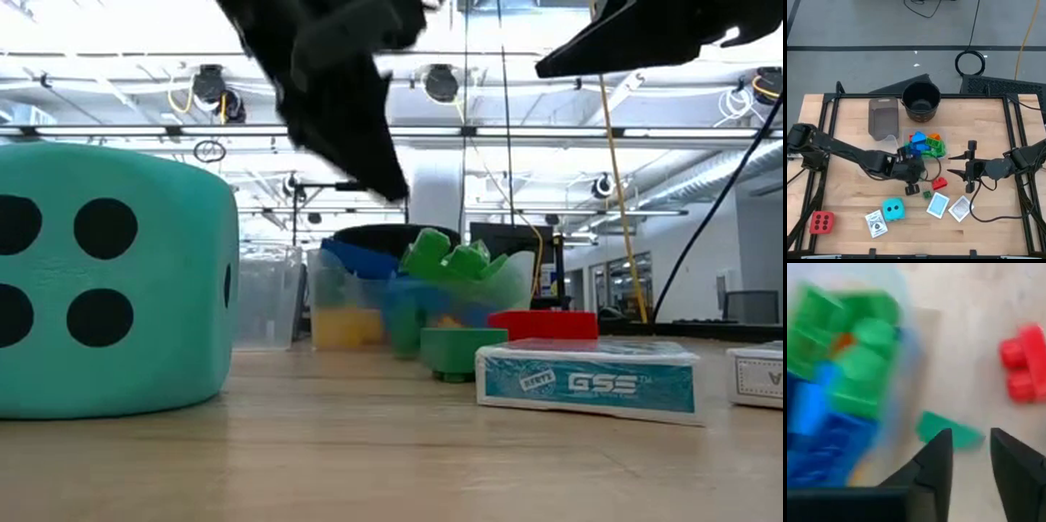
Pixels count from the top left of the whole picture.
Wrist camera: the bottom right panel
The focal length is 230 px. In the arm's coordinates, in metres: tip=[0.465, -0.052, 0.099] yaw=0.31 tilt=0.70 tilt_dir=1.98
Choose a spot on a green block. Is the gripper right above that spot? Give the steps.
Green block: pixel (962, 435)
Spot straight below the gripper: (970, 455)
Error right in the image: about -0.006 m
Error up in the image: about 0.017 m
Image right, in the arm's axes = (cos(yaw), sin(yaw)) = (cos(0.31), sin(0.31)) = (0.952, 0.305)
Image up, in the arm's axes = (-sin(yaw), cos(yaw)) = (-0.305, 0.952)
Move = error right * image right + error up * image up = -0.006 * (0.952, 0.305) + 0.017 * (-0.305, 0.952) = (-0.011, 0.014) m
New position = tip + move = (0.465, -0.052) + (-0.011, 0.014) = (0.454, -0.038) m
Length of the move = sqrt((-0.011)^2 + 0.014^2) = 0.018 m
Lined up (within 0.02 m)? 0.018 < 0.02, so yes
